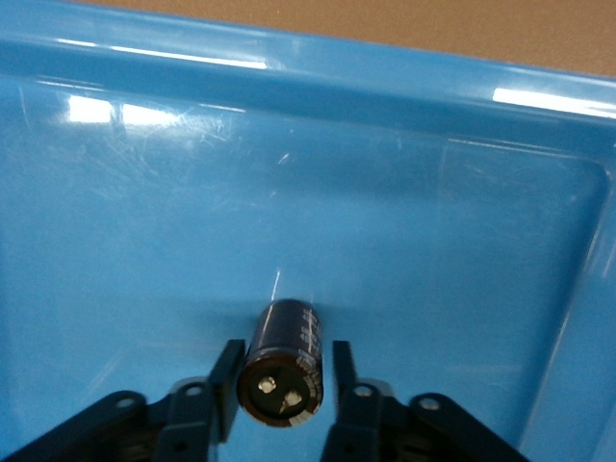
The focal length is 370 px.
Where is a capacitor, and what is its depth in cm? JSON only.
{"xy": [284, 361], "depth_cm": 12.2}
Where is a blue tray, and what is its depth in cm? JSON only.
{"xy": [433, 242], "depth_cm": 16.1}
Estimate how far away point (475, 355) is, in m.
0.17
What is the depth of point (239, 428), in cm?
18.8
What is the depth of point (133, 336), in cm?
17.4
